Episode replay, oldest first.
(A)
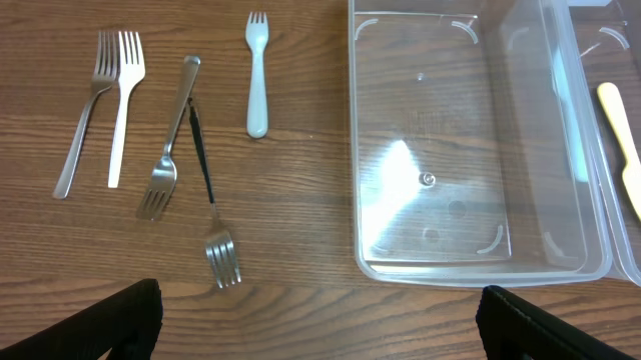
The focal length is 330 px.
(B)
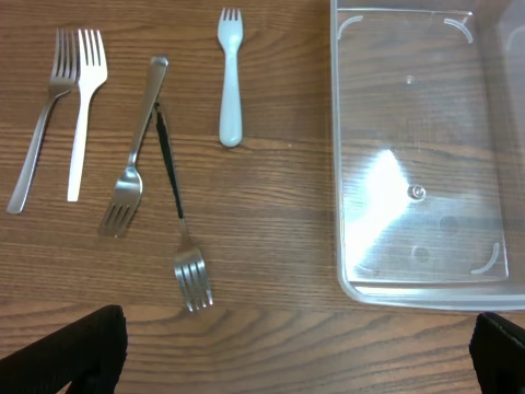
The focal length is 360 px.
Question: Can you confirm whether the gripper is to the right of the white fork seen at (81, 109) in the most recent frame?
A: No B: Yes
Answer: B: Yes

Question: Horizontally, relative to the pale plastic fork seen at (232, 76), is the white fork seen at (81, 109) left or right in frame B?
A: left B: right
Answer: A: left

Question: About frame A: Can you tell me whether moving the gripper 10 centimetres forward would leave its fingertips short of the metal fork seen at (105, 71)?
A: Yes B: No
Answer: A: Yes

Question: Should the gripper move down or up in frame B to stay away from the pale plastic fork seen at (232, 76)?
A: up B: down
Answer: B: down

